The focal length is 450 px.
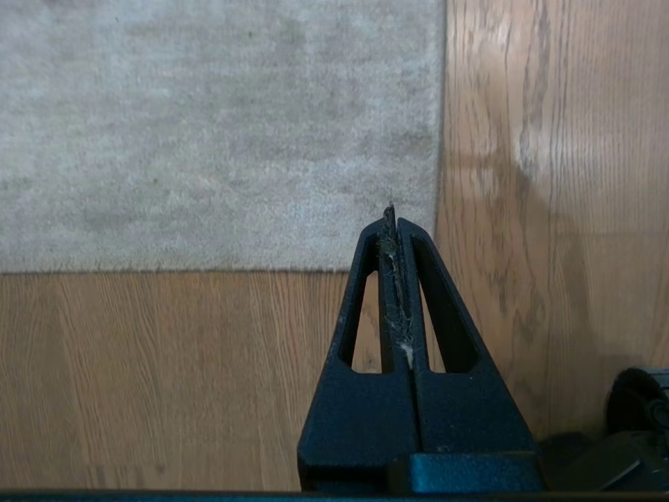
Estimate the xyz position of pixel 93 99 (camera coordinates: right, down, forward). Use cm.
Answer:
(-28.8, -18.1, 55.2)

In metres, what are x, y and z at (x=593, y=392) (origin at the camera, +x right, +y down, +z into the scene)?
(0.343, 0.188, 0.572)

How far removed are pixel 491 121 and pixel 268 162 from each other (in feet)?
0.886

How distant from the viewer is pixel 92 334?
619mm

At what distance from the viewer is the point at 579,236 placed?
1.770ft

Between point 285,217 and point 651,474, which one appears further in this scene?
point 285,217

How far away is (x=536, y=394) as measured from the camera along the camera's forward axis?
0.579 meters

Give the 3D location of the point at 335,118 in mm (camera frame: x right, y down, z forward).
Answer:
(2, -155, 530)

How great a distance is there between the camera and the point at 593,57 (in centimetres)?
50.3

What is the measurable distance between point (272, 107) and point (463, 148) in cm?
23.2

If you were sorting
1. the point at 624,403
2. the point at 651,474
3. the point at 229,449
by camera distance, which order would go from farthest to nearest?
the point at 229,449
the point at 624,403
the point at 651,474

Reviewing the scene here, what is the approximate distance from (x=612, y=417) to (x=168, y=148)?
25.47 inches

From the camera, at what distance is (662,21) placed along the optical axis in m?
0.491

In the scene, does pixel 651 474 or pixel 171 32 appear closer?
pixel 651 474

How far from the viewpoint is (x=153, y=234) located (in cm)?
57.4

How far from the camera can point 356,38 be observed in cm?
51.4

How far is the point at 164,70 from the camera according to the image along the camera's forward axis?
539 millimetres

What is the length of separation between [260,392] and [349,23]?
18.75 inches

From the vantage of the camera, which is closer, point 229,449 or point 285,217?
point 285,217

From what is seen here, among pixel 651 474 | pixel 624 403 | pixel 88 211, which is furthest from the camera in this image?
pixel 88 211

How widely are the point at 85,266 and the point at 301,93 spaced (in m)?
0.356

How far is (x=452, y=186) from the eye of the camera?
1.782ft

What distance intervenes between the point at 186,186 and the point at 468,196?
34.6 centimetres
